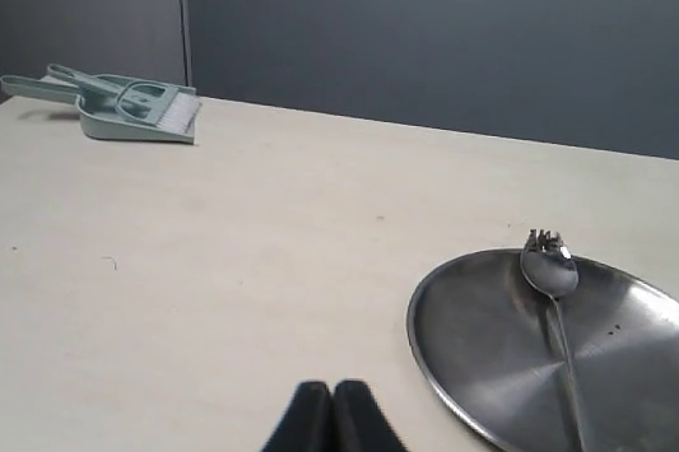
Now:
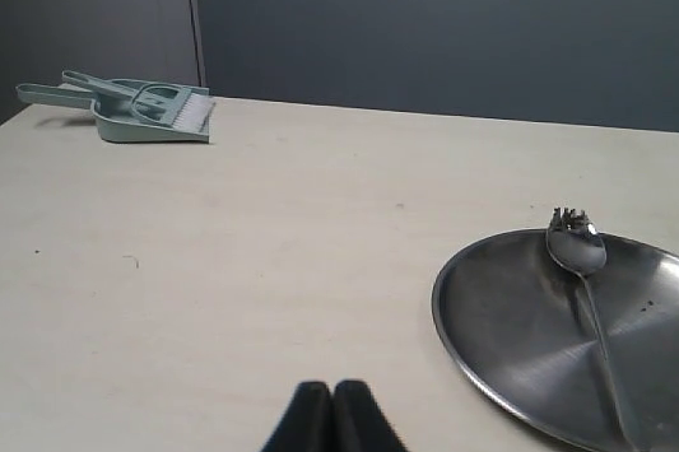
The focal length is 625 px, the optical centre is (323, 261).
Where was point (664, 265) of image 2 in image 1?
[633, 290]
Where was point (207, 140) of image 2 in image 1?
[191, 142]
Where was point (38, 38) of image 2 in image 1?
[25, 26]
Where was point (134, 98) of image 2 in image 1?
[120, 95]
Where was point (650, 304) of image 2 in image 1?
[617, 328]
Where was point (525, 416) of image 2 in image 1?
[491, 436]
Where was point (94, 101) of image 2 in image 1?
[79, 96]
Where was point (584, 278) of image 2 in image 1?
[555, 300]
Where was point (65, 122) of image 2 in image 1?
[48, 116]
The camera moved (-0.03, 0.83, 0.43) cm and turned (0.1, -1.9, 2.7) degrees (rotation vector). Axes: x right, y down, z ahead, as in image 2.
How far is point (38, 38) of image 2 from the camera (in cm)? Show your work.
Match in image 1: (25, 26)
Lens distortion: small
Corrected for the turn = (25, 26) rotated by (-0.1, 1.9, -2.7) degrees = (40, 44)
Disparity in y = 44 - 38 = 6 px, too small to triangulate
Estimated depth ≈ 107.2 cm
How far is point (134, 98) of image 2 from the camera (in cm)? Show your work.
Match in image 1: (120, 95)
Lens distortion: small
Corrected for the turn = (120, 95) rotated by (-0.1, 1.9, -2.7) degrees = (135, 107)
Disparity in y = 107 - 98 = 9 px, too small to triangulate
Estimated depth ≈ 63.1 cm
